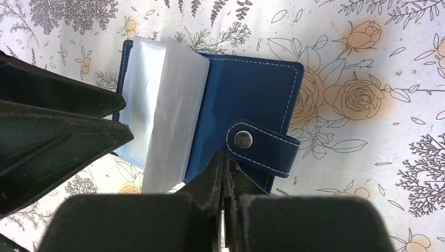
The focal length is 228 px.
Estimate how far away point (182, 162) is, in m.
0.163
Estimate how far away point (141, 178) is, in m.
0.206
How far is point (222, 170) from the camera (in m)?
0.109
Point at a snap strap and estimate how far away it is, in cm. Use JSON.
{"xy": [261, 147], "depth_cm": 12.3}
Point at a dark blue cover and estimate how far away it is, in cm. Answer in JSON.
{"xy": [247, 99], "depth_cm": 14.5}
